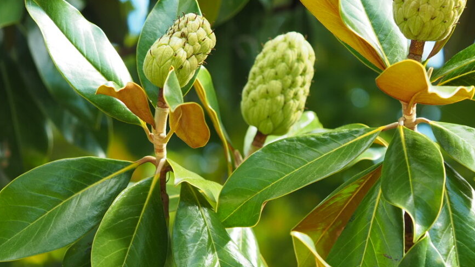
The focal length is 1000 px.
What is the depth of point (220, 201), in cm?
76.7
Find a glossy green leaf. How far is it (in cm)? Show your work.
Position in the image: (288, 169)
Endpoints: (217, 209), (380, 129)
Size in pixels = sqrt((380 - 217)^2 + (209 - 129)^2) = 182 px
Actual size ≈ 14.1 cm
Distance = focal length * actual size / size in pixels = 1000 * 14.1 / 182 = 77.5 cm
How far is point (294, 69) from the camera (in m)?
0.899
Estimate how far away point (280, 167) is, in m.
0.775
